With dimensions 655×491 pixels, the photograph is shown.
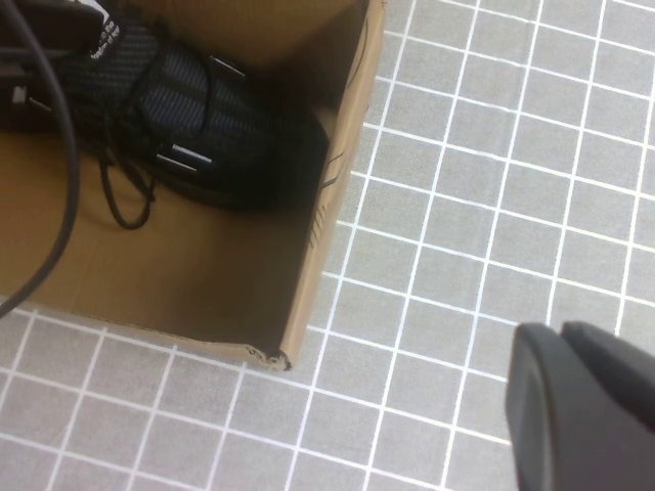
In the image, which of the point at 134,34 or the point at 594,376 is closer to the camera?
the point at 594,376

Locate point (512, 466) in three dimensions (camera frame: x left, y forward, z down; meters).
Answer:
(-0.125, 0.401, 0.139)

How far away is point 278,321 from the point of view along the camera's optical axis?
415mm

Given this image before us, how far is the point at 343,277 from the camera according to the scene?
1.403 ft

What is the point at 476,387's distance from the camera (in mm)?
412

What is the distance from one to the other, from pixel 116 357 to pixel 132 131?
0.148m

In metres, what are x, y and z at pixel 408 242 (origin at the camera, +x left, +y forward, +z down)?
(-0.064, 0.435, -0.006)

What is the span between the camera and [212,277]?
42.1 centimetres

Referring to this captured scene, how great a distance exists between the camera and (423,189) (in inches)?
17.54

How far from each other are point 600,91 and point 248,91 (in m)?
0.267

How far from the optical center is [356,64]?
0.336 metres

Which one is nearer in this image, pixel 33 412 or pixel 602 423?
pixel 602 423

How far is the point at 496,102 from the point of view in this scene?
465 mm

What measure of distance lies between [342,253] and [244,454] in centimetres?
14.9

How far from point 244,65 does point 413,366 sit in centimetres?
24.2

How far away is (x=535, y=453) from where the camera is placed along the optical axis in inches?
4.07

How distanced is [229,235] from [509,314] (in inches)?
7.90

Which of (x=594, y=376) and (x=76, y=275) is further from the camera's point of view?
(x=76, y=275)

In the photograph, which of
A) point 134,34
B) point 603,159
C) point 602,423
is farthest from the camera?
point 603,159

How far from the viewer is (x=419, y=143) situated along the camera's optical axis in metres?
0.454

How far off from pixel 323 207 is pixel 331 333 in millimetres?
130

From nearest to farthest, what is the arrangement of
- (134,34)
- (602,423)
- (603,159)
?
(602,423), (134,34), (603,159)

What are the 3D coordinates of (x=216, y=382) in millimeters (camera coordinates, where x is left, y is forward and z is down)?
(68, 407, 86)
